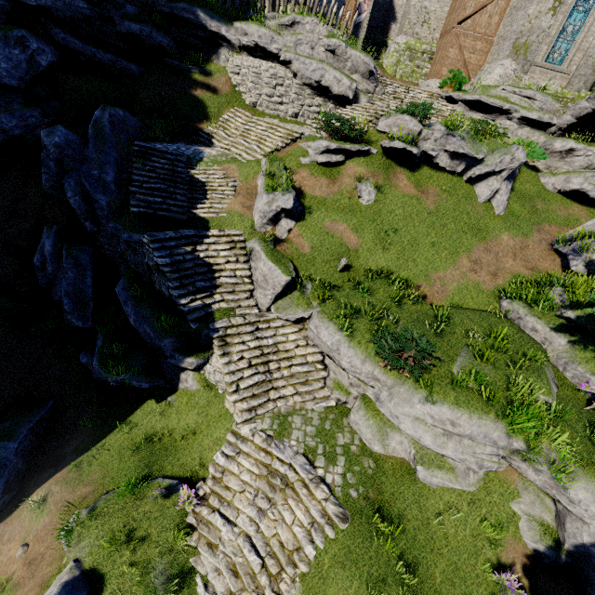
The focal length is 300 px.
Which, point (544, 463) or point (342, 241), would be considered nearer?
point (544, 463)

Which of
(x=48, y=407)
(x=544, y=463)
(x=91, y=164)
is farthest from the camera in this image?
(x=91, y=164)

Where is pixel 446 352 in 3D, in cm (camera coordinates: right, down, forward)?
(512, 190, 1021)

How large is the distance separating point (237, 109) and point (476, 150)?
13.6 m

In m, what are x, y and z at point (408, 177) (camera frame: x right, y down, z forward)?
(5.83, -6.32, 15.62)

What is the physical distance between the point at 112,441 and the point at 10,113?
14.0 meters

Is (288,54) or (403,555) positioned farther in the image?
(288,54)

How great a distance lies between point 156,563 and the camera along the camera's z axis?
25.5 feet

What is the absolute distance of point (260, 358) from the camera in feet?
36.4

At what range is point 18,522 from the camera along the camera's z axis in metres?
9.12

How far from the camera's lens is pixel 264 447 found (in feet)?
30.4

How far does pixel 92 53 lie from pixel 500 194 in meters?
21.6

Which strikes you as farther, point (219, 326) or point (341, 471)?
point (219, 326)

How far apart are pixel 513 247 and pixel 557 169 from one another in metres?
7.80

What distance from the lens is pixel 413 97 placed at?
68.2 ft

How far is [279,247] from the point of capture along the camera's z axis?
43.5ft

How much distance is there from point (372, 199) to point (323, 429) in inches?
430

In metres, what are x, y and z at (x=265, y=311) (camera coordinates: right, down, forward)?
(-1.32, 0.59, 12.21)

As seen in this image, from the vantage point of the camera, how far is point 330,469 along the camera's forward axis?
9062mm

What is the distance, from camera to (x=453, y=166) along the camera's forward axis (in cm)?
1556

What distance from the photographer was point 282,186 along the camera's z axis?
42.7ft

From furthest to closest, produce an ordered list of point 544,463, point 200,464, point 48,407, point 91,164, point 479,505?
point 91,164, point 48,407, point 200,464, point 479,505, point 544,463

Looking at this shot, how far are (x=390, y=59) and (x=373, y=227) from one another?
60.5ft
